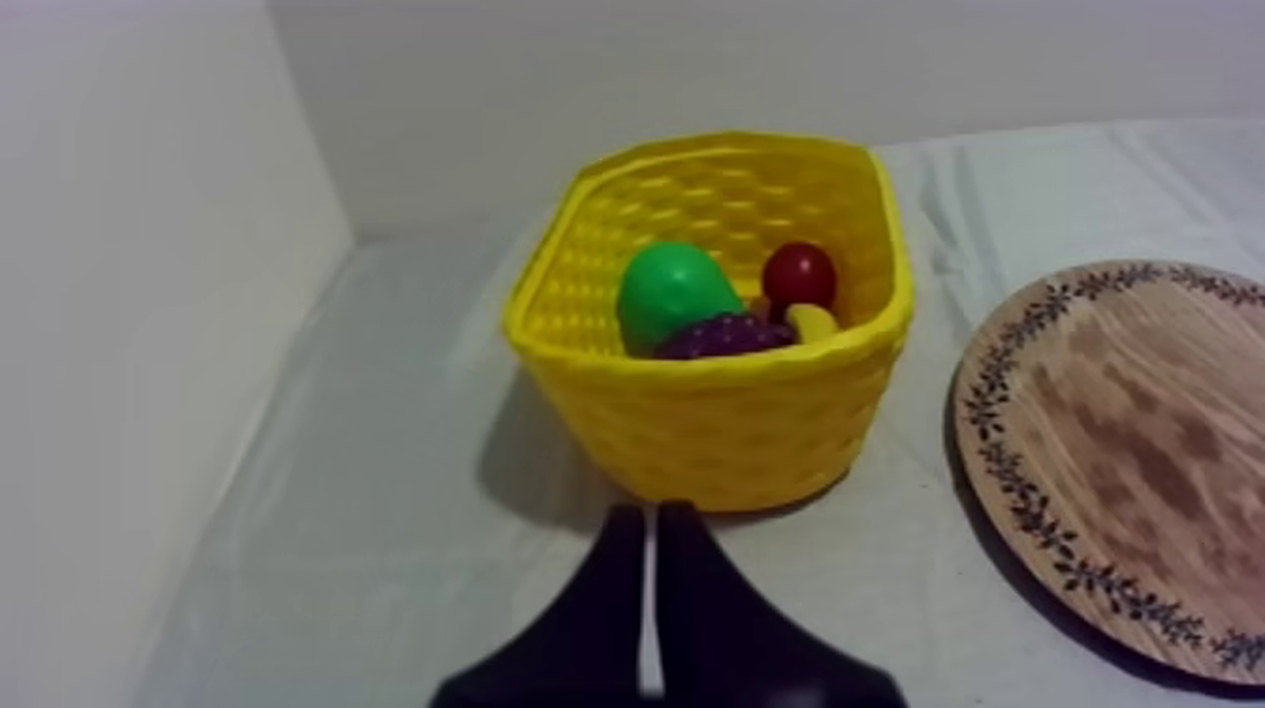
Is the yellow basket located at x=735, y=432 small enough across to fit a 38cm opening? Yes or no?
yes

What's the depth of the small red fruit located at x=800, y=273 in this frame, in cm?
44.7cm

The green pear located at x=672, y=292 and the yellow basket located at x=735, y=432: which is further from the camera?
the green pear

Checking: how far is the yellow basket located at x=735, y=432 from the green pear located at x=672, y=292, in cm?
10.9cm

